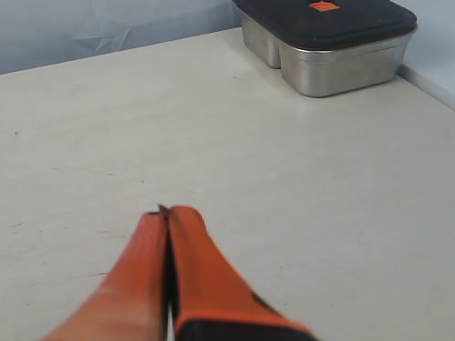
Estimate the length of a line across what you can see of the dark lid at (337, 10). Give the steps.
Real span ≈ 18.3 cm
Edges: (243, 10), (409, 10)
Apparent span = 409 - 243 = 166 px
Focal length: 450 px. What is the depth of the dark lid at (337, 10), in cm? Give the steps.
Depth = focal length * real span / apparent span = 450 * 18.3 / 166 = 49.6 cm
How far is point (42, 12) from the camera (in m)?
0.67
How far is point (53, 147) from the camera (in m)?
0.48
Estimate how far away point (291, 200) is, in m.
0.37
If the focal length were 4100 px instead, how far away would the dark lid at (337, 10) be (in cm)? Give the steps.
Depth = focal length * real span / apparent span = 4100 * 18.3 / 166 = 452.0 cm
